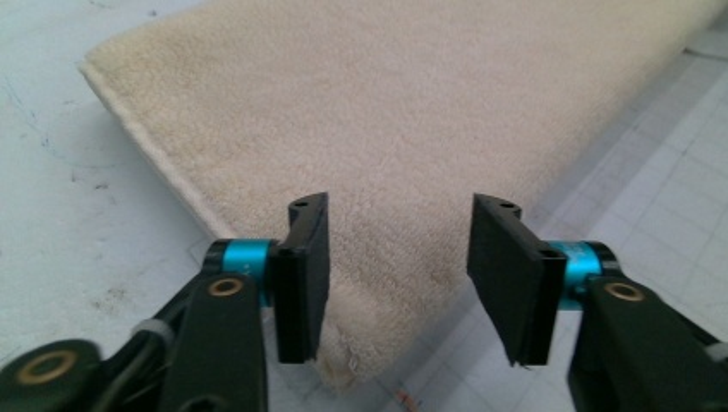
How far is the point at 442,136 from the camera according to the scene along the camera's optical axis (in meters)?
0.15

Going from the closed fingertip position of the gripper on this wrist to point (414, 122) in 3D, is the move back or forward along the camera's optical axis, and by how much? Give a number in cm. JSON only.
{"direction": "forward", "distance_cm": 3.8}

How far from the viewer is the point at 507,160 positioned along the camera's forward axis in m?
0.14

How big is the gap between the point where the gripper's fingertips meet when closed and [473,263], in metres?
0.03

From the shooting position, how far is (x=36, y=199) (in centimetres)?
15.3

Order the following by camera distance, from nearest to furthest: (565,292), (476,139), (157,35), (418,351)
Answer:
(565,292) → (418,351) → (476,139) → (157,35)

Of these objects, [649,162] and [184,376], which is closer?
[184,376]

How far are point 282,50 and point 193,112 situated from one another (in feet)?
0.17

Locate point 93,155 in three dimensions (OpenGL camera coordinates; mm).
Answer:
(-123, 23, -168)

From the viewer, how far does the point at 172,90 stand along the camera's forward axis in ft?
0.51

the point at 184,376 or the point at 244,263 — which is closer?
the point at 184,376

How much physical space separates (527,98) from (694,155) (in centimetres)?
9.5

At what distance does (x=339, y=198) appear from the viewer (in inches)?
5.00

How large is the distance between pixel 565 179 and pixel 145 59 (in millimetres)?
194

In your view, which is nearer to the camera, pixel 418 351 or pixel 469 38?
pixel 418 351

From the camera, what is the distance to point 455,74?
17.0cm

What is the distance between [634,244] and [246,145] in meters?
0.16

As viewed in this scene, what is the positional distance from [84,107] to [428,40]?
0.18m

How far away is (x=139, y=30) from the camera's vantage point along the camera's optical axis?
169 mm

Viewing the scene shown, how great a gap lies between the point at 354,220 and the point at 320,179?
0.082ft

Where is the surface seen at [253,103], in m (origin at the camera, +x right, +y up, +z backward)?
(-0.046, 0.043, -0.155)

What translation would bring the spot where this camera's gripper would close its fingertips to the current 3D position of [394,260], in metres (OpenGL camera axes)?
(0.000, -0.009, -0.002)

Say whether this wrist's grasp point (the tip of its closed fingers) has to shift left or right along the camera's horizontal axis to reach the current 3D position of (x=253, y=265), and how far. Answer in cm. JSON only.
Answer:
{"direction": "left", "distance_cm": 3.2}

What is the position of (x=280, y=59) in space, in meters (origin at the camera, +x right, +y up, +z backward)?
(-0.038, 0.067, -0.170)

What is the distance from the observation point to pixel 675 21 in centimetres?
20.0

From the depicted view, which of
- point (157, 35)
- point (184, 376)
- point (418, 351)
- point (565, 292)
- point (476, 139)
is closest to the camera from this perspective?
point (184, 376)

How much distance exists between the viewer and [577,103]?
0.16 meters
